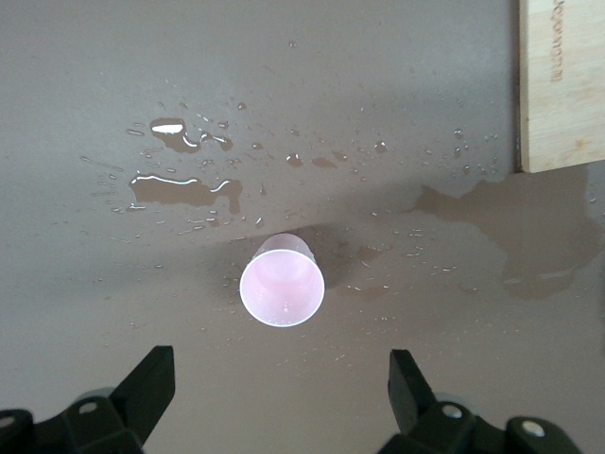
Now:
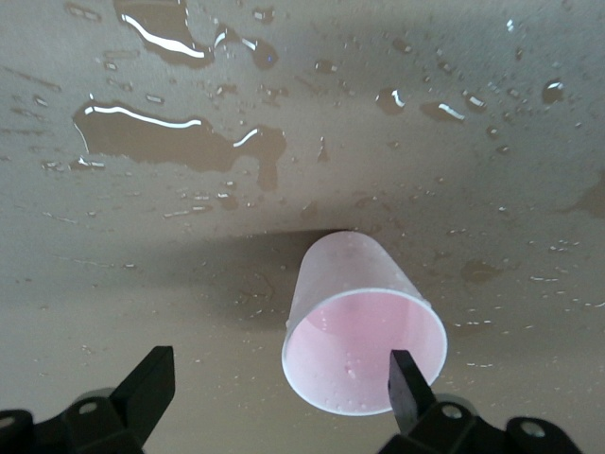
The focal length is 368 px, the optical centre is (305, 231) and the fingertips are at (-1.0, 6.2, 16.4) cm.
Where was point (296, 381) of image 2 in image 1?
[250, 307]
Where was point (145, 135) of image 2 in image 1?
[166, 189]
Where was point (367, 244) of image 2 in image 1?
[290, 237]
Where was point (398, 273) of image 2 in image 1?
[300, 248]
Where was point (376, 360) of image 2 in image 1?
[299, 302]
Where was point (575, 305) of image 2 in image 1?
[436, 270]
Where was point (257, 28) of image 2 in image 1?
[221, 131]
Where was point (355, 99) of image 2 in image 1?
[276, 160]
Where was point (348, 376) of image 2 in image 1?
[283, 311]
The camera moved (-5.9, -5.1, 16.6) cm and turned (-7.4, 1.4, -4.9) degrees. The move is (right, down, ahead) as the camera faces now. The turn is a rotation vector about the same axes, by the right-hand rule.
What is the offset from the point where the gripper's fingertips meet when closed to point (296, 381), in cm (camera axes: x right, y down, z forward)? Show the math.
In image 1: (250, 307)
Lens distortion: small
Without the rotation = (250, 307) rotated by (7.4, -1.4, 4.9) degrees = (238, 253)
Parallax in y = 253 - 381 = -128 px
Pixels from centre = 253 - 231 = 22 px
Depth = (focal length * move down - pixels from centre * move ahead) / parallax = (368 * (-5.1) - 22 * 16.6) / (-128) = (-1876.8 - 365.2) / (-128) = -2242 / (-128) = 17.5 cm
Right of the camera = (x - centre x) * depth / focal length = (296 - 305) * 17.5 / 368 = -0.4 cm
Down from the camera = (y - centre y) * depth / focal length = (381 - 231) * 17.5 / 368 = 7.1 cm
From the fingertips = (right, down, depth) - fingertips = (-0.4, 7.1, 17.5) - (-1.0, 6.2, 16.4) = (0.6, 0.9, 1.1) cm
If I closed now, would that point be between the fingertips? maybe
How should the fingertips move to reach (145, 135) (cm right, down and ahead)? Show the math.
In image 1: (166, 189)
Lens distortion: small
Without the rotation = (166, 189) rotated by (7.4, -1.4, 4.9) degrees = (158, 127)
Parallax in x = 158 - 145 = 13 px
Pixels from centre = 158 - 305 = -147 px
Depth = (focal length * move right - pixels from centre * move ahead) / parallax = (368 * (-5.9) - (-147) * 16.6) / 13 = (-2171.2 - (-2440.2)) / 13 = 269 / 13 = 20.7 cm
Right of the camera ~ -9.2 cm
Down from the camera ~ -5.4 cm
From the fingertips = (right, down, depth) - fingertips = (-9.2, -5.4, 20.7) - (-1.0, 6.2, 16.4) = (-8.2, -11.6, 4.3) cm
If I closed now, would that point be between the fingertips? no
